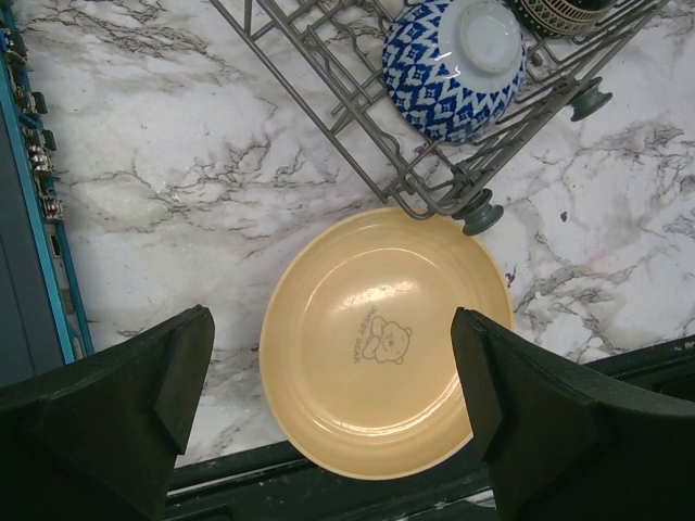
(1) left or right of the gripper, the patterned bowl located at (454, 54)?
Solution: right
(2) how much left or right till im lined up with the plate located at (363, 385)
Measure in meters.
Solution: right 0.016 meters
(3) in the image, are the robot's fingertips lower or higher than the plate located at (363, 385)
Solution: higher
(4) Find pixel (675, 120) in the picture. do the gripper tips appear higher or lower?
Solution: lower
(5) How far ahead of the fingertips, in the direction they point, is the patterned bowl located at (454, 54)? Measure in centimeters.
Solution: 21.7 centimeters
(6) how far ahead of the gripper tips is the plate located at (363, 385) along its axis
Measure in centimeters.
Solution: 5.8 centimeters
